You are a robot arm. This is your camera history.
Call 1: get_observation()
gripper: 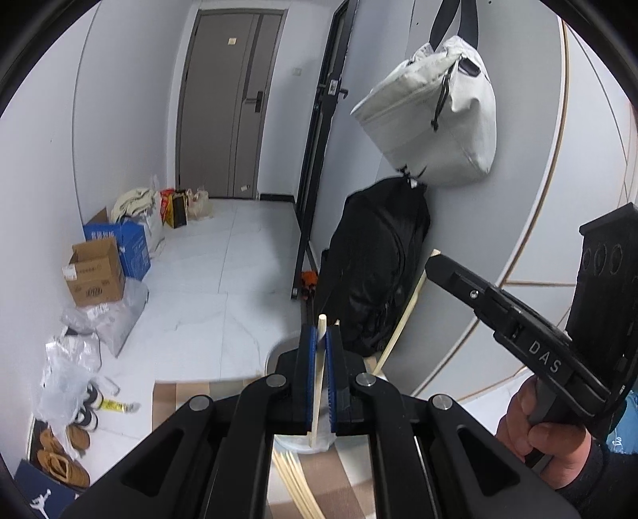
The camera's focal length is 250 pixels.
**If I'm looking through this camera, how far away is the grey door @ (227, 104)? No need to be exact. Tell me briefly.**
That's 1.7 metres.

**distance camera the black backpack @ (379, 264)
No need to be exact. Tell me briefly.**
Its depth is about 0.4 metres.

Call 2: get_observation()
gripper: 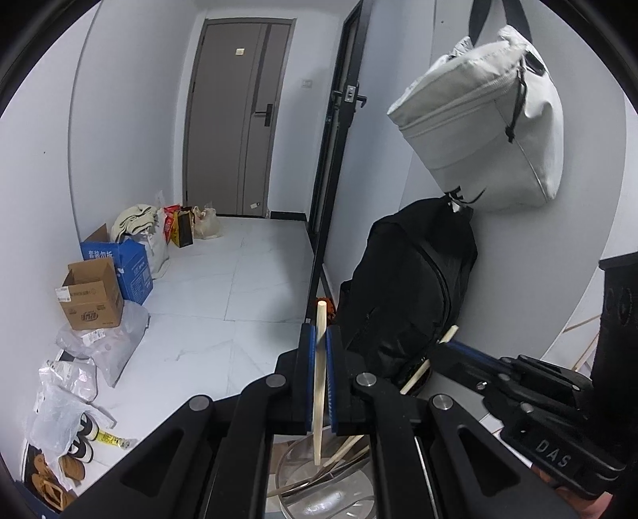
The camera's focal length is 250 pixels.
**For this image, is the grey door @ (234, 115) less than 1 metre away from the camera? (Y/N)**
N

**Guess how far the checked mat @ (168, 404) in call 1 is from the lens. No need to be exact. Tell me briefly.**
Depth: 0.3 metres.

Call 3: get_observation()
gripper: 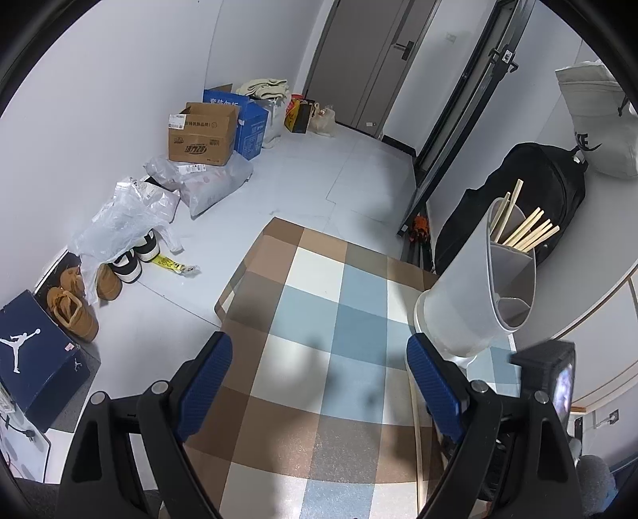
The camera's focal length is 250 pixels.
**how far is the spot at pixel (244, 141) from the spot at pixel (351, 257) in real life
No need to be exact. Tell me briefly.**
I get 1.0 metres.

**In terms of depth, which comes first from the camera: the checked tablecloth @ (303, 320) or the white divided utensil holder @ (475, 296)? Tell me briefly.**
The nearer one is the white divided utensil holder.

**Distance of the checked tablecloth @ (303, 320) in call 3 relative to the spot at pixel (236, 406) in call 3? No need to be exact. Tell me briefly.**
Best guess: 0.1 metres.

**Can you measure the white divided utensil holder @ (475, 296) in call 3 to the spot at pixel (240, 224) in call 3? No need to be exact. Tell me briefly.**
The distance is about 0.8 metres.

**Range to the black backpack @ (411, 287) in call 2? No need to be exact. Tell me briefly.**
About 0.3 metres from the camera.

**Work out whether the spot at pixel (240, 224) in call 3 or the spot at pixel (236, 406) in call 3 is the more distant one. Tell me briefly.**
It would be the spot at pixel (240, 224) in call 3.

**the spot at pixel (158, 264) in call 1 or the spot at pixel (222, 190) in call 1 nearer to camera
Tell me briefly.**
the spot at pixel (158, 264) in call 1

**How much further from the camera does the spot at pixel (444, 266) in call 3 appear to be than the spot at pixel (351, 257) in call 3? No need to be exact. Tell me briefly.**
Just about 0.2 metres.

